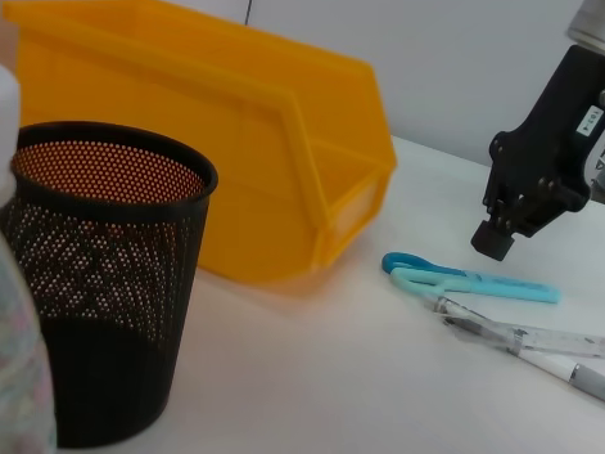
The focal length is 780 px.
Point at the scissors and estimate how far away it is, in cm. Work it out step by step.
Location: (414, 274)
Endpoints: (381, 267), (529, 300)
Span in pixels = sqrt((529 - 381)^2 + (300 - 267)^2) = 152 px
True span ≈ 10.2 cm
Depth = focal length * true span / span in pixels = 780 * 10.2 / 152 = 52.3 cm
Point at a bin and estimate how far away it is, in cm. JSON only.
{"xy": [285, 113], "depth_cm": 39.6}
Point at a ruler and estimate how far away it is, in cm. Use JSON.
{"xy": [510, 337], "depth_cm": 45.1}
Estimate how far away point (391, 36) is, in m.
0.833
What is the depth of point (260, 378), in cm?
37.0
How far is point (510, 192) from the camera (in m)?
0.490
